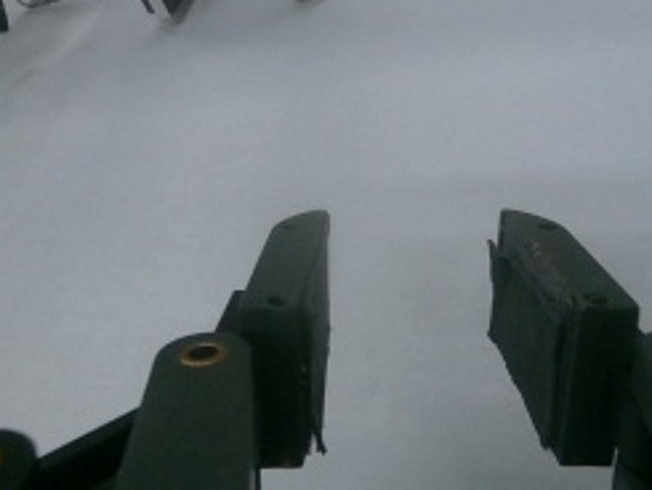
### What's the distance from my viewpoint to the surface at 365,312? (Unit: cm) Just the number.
16.5

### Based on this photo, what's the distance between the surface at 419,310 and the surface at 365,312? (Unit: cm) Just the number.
1.5

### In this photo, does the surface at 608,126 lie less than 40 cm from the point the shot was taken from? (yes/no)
Yes.

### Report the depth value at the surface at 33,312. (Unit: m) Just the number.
0.213

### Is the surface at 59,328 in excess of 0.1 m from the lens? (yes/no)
Yes.

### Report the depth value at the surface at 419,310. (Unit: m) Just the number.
0.160

